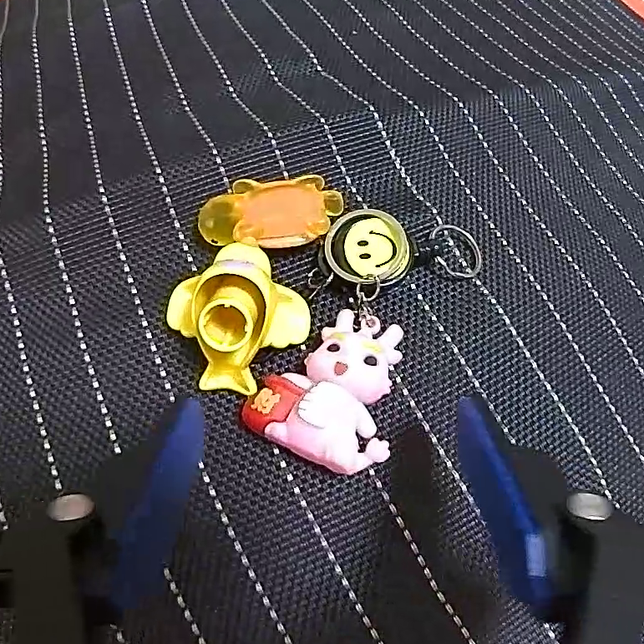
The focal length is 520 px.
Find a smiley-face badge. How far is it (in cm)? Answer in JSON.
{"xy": [367, 244], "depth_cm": 15.3}
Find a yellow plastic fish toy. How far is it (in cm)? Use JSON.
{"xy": [233, 318], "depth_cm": 12.7}
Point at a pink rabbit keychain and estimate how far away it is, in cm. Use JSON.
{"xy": [337, 395], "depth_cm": 12.4}
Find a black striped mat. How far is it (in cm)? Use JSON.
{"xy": [408, 89], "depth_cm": 20.8}
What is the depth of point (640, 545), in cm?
6.2
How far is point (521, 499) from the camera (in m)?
0.078
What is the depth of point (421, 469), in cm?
13.1
